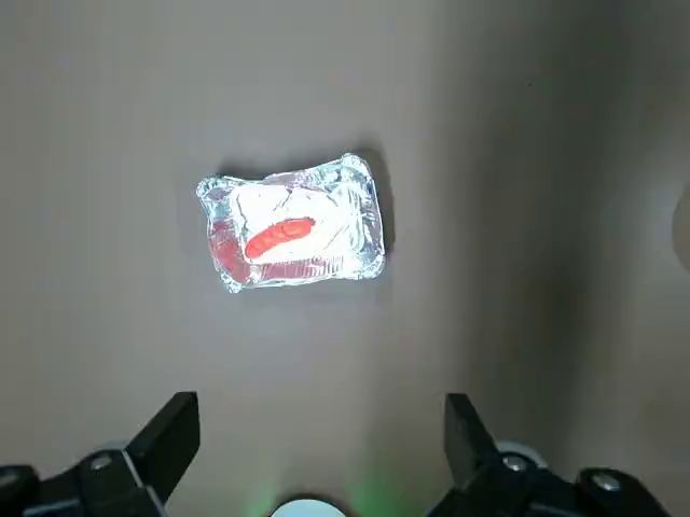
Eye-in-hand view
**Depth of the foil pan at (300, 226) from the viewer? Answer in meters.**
0.56 m.

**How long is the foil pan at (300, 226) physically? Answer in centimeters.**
23 cm.

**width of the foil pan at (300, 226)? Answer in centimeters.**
15 cm.

